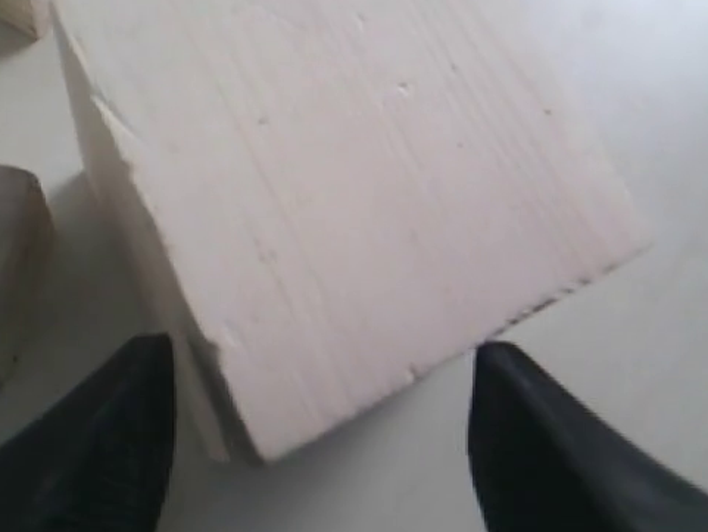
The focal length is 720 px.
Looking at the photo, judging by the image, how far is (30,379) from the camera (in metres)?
0.17

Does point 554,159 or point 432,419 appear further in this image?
point 432,419

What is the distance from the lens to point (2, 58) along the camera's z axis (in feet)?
0.60

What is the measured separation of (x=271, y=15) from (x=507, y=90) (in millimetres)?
43

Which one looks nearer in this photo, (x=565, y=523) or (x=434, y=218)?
(x=565, y=523)

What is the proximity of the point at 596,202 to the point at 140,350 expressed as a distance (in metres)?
0.08

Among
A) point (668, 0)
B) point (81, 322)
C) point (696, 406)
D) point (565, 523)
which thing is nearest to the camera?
point (565, 523)

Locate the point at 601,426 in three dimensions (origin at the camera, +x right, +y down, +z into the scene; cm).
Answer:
(3.0, 1.9, 9.3)

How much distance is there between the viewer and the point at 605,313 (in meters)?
0.22

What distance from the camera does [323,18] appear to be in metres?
0.12

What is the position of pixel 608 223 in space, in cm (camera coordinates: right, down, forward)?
(4.3, -0.7, 12.5)

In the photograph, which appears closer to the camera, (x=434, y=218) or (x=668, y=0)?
(x=434, y=218)

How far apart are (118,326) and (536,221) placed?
0.11 meters

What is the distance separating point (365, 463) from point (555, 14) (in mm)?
155

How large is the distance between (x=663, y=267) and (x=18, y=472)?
0.650ft

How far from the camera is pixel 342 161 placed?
0.372ft

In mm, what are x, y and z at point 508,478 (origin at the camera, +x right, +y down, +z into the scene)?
(21, 29, 105)

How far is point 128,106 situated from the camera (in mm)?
106

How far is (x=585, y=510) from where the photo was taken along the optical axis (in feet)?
0.26

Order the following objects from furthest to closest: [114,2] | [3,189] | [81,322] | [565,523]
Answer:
[81,322]
[3,189]
[114,2]
[565,523]

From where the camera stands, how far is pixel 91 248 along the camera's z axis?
180 mm

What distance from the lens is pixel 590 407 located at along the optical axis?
0.688 ft
